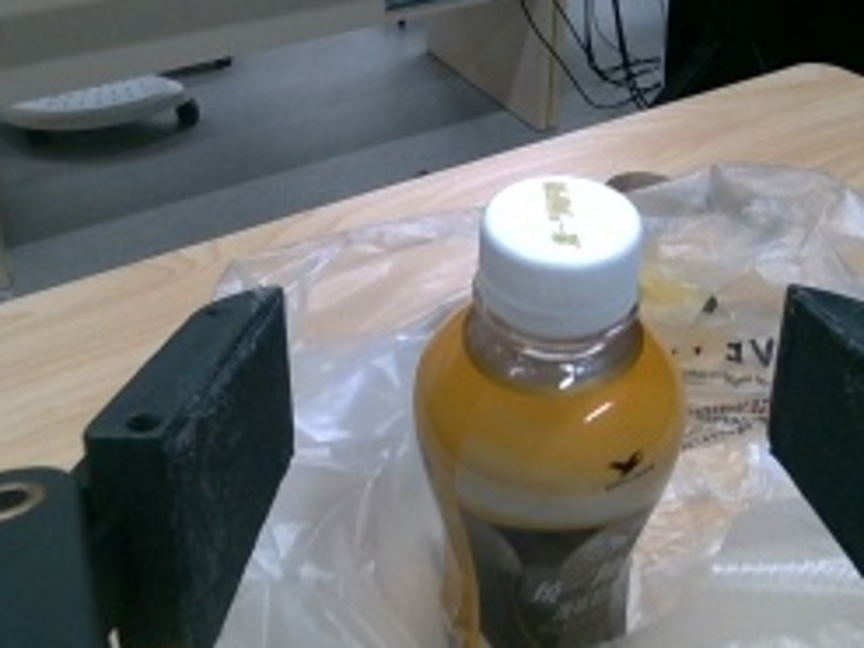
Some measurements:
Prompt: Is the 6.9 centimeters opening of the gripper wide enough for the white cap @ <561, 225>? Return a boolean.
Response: True

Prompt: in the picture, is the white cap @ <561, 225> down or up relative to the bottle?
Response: Up

